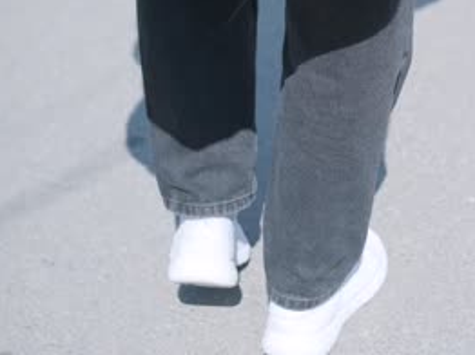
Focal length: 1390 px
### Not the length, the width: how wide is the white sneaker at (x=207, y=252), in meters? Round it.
0.11 meters

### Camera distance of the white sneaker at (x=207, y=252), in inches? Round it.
88 inches

